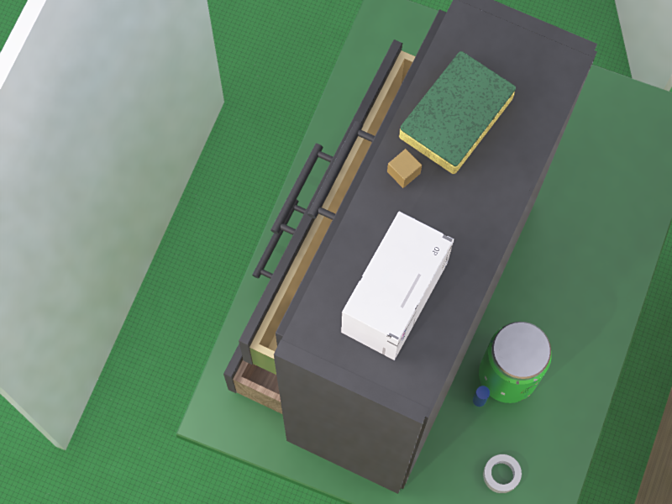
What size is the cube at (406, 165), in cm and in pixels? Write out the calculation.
Physical span: about 2.9 cm
Opposite edges: (394, 177), (414, 159)
Span in pixels = sqrt((414 - 394)^2 + (177 - 159)^2) = 27 px
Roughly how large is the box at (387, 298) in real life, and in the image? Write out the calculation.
Physical span: about 13.9 cm
Opposite edges: (363, 344), (428, 226)
Span in pixels = sqrt((428 - 363)^2 + (344 - 226)^2) = 135 px
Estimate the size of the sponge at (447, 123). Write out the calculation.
Physical span: about 11.8 cm
Opposite edges: (424, 154), (489, 70)
Span in pixels = sqrt((489 - 424)^2 + (154 - 70)^2) = 106 px
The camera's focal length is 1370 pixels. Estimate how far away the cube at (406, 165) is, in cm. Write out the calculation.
Distance = focal length * physical span / span in pixels = 1370 * 2.9 / 27 = 147.1 cm
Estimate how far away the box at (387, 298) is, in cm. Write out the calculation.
Distance = focal length * physical span / span in pixels = 1370 * 13.9 / 135 = 141.1 cm
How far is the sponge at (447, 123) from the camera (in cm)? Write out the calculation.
Distance = focal length * physical span / span in pixels = 1370 * 11.8 / 106 = 152.5 cm
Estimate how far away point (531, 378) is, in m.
1.767
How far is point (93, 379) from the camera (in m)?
2.565
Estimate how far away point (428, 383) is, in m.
1.404
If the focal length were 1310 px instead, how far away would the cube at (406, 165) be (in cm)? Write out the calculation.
Distance = focal length * physical span / span in pixels = 1310 * 2.9 / 27 = 140.7 cm
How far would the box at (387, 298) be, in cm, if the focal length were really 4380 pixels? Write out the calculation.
Distance = focal length * physical span / span in pixels = 4380 * 13.9 / 135 = 451.0 cm
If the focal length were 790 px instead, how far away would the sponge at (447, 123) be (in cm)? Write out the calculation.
Distance = focal length * physical span / span in pixels = 790 * 11.8 / 106 = 87.9 cm
